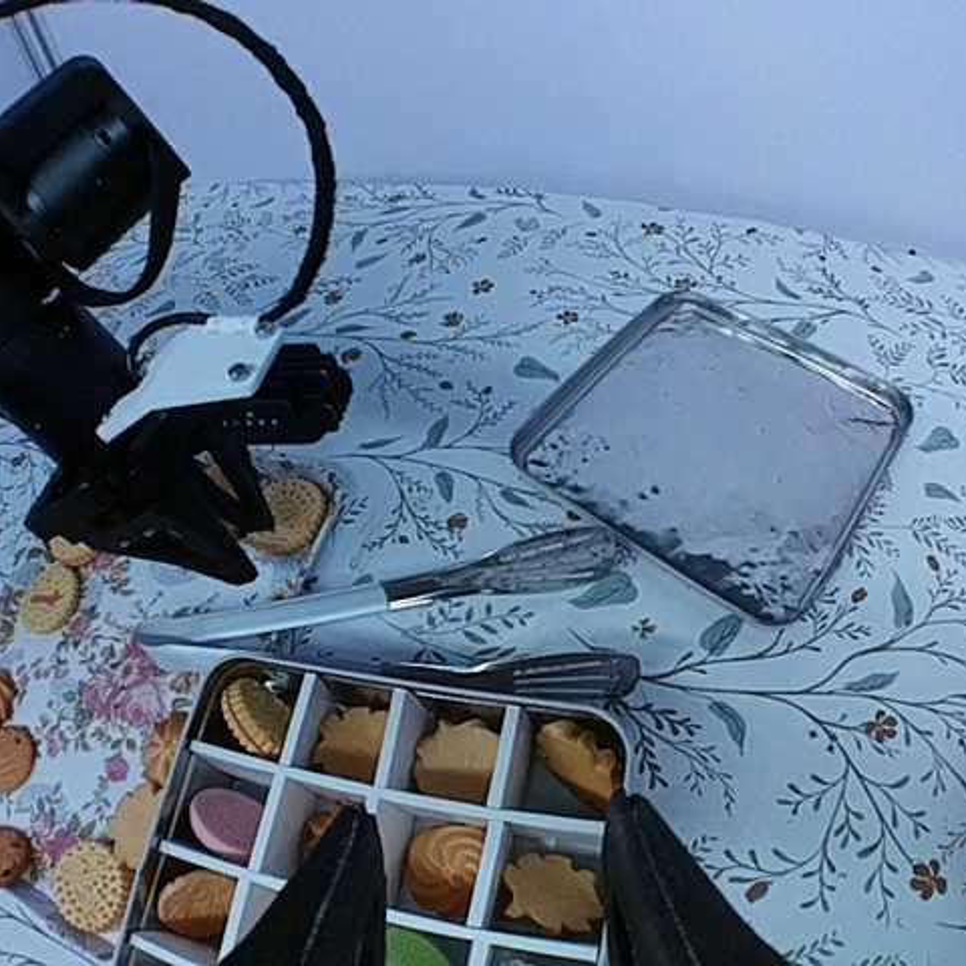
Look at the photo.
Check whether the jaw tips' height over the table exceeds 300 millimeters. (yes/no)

No

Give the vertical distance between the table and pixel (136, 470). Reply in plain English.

Measured up from the table, pixel (136, 470) is at 132 millimeters.

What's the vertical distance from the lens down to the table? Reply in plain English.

The camera is 302 millimeters above the table.

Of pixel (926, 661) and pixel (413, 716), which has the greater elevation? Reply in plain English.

The one that's higher is pixel (413, 716).

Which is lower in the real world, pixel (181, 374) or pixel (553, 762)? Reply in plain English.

The one that's lower is pixel (553, 762).

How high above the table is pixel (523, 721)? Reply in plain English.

Relative to the table, the height of pixel (523, 721) is 43 millimeters.

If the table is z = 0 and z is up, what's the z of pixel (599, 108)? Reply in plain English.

Relative to the table, the height of pixel (599, 108) is 77 millimeters.

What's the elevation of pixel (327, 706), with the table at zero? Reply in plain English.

Relative to the table, the height of pixel (327, 706) is 33 millimeters.

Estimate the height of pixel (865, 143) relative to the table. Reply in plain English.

Pixel (865, 143) is 76 millimeters above the table.

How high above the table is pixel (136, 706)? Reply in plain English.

Pixel (136, 706) is 0 millimeters above the table.

